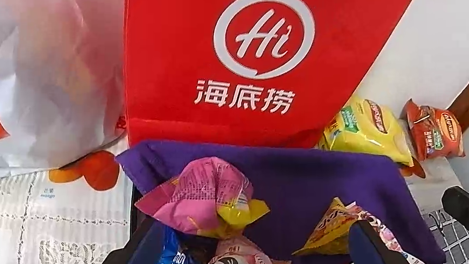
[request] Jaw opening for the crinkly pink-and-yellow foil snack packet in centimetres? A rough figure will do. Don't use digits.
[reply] seven centimetres
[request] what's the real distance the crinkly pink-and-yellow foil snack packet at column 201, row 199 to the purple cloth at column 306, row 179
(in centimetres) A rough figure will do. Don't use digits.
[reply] sixteen centimetres
